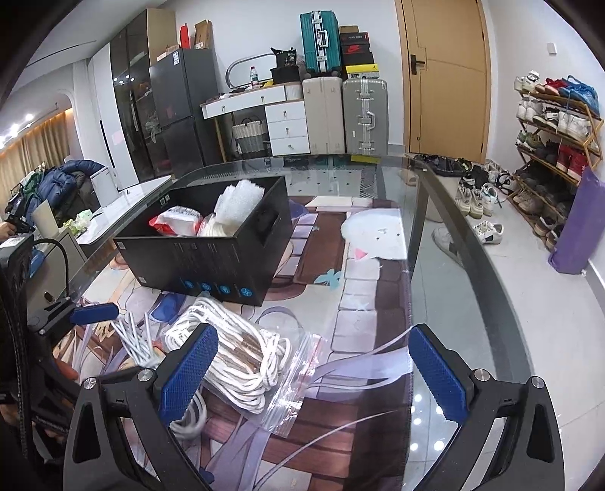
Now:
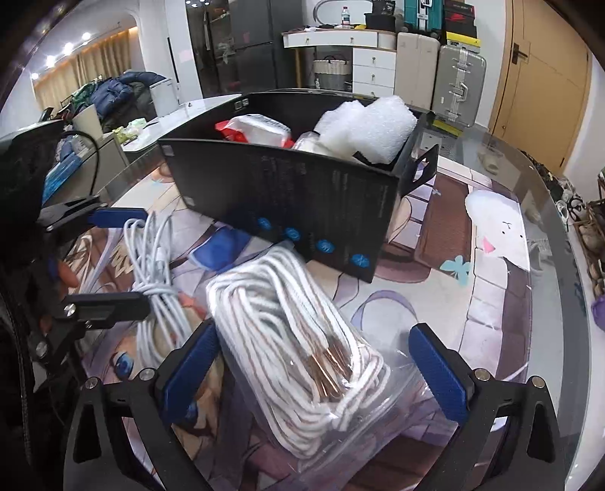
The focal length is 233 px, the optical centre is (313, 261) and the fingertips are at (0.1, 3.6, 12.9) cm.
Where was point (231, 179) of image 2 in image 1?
[163, 260]
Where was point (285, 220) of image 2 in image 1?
[198, 278]
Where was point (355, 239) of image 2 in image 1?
[236, 280]
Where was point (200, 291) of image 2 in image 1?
[160, 336]
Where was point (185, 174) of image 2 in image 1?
[136, 262]
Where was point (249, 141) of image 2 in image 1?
[172, 230]
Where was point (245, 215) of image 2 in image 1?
[179, 282]
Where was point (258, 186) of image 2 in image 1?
[178, 261]
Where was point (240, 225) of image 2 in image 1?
[178, 290]
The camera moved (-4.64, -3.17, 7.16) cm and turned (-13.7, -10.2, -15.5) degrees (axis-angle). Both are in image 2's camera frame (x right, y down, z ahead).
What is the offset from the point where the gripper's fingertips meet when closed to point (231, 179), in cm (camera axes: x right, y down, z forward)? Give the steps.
Match in image 1: (163, 260)
Lens distortion: too large to triangulate
Estimated depth ≈ 12.7 cm
Right of the camera ≈ -4.9 cm
Down from the camera ≈ -4.9 cm
Offset = (right, down, depth) − fingertips = (-4.9, -4.9, 12.7) − (0.1, 3.6, 12.9) = (-5.0, -8.5, -0.2) cm
If I closed now, would that point be between the fingertips? no
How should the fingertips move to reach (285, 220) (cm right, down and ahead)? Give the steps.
Match in image 1: (198, 278)
Lens distortion: too large to triangulate
Estimated depth ≈ 13.1 cm
Right of the camera = (x − centre x) × depth / focal length = (285 − 313) × 13.1 / 233 = -1.6 cm
Down from the camera = (y − centre y) × depth / focal length = (220 − 261) × 13.1 / 233 = -2.3 cm
Offset = (right, down, depth) − fingertips = (-1.6, -2.3, 13.1) − (0.1, 3.6, 12.9) = (-1.7, -5.9, 0.2) cm
If I closed now, would that point be between the fingertips? no
